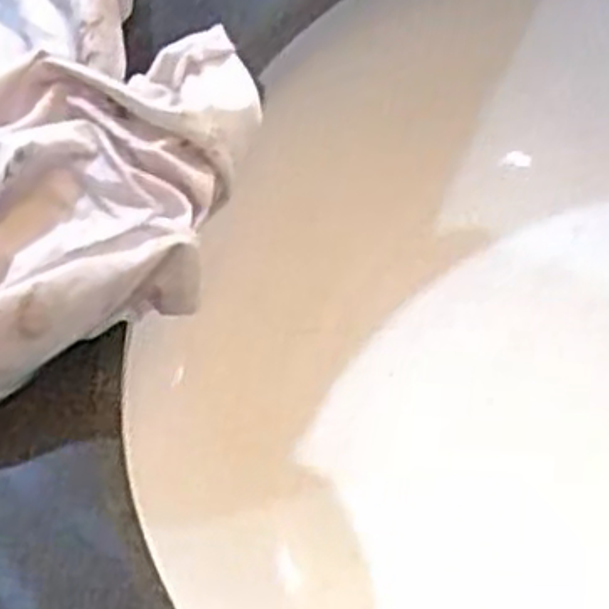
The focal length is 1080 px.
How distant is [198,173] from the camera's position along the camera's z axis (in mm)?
342

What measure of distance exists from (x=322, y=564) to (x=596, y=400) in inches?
6.99

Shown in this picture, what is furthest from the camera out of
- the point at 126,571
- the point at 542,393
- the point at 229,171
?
the point at 542,393

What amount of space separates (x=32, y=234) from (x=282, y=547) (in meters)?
0.216

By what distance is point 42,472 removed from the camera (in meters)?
0.323

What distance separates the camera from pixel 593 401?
0.573 meters

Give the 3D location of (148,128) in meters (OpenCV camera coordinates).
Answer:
(-0.050, -0.057, 0.342)

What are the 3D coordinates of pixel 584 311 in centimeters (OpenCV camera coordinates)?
(14.6, 0.3, 58.3)

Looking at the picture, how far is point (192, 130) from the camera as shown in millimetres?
340

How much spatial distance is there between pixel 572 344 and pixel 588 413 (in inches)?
1.41

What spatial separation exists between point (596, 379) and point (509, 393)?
0.145ft

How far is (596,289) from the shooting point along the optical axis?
58.7 centimetres

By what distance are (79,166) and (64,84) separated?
0.090 feet

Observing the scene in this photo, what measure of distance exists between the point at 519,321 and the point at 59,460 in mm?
321

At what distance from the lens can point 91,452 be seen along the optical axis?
0.335 meters

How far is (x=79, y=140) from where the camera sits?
34.1cm

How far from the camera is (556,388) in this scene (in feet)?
1.895

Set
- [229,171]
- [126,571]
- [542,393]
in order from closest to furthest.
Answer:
[126,571]
[229,171]
[542,393]

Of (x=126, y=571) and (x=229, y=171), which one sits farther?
(x=229, y=171)

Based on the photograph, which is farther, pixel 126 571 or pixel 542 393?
pixel 542 393

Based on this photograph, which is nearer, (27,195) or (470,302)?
(27,195)

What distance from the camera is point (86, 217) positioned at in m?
0.341

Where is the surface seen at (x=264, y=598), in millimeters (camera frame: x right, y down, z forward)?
(-18, 127, 481)
